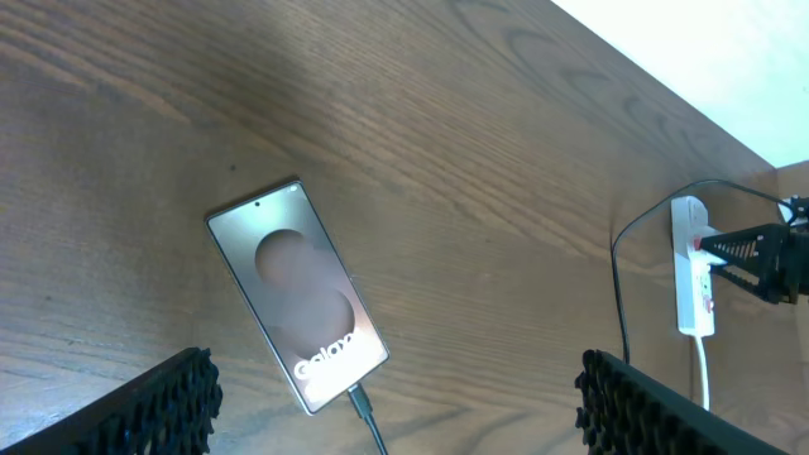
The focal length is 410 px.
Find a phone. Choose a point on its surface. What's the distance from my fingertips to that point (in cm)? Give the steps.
Where the fingertips would meet: pixel (404, 373), depth ≈ 9.5 cm
Phone: pixel (271, 238), depth ≈ 30.5 cm
Forward = object depth - fingertip depth = 30.5 - 9.5 = 21.0 cm
Right of the fingertips ≈ -10.1 cm
Down from the fingertips ≈ -2.6 cm
Straight-line distance = sqrt(forward^2 + right^2 + down^2) = sqrt(21.0^2 + (-10.1)^2 + (-2.6)^2) = 23.4 cm
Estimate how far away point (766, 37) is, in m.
0.599
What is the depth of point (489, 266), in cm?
42.2
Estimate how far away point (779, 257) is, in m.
0.485
